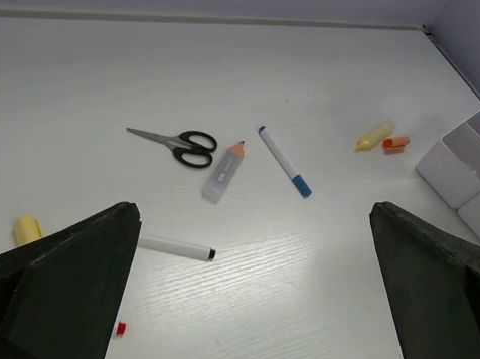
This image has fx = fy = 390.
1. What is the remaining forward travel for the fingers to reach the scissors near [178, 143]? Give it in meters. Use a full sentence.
The forward offset of the scissors near [178, 143] from the gripper's fingertips along the tool axis is 0.262 meters.
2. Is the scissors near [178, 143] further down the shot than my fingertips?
No.
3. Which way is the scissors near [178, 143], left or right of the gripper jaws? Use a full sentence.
To reach the scissors near [178, 143], the hand has to go left.
